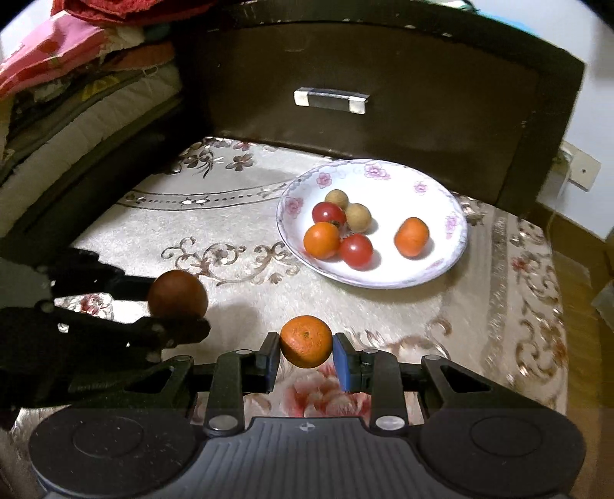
Compute the depth of the flowered plate at x=457, y=246 in camera coordinates.
A) 11.2 centimeters
B) 22.0 centimeters
C) 5.7 centimeters
D) 2.9 centimeters
-> B) 22.0 centimeters
I'd like the distance from the camera to pixel x=413, y=291.
A) 55.1 centimeters
B) 23.2 centimeters
C) 35.7 centimeters
D) 85.0 centimeters
-> B) 23.2 centimeters
whats closer to the camera pixel x=273, y=230 or pixel x=375, y=303
A) pixel x=273, y=230
B) pixel x=375, y=303
-> B) pixel x=375, y=303
